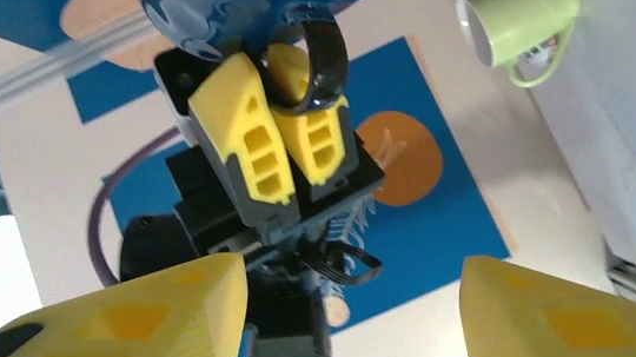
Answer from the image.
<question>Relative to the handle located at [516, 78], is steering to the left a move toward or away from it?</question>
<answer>Away from</answer>
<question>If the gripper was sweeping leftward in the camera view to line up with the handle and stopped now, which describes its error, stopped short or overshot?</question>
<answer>Overshot</answer>
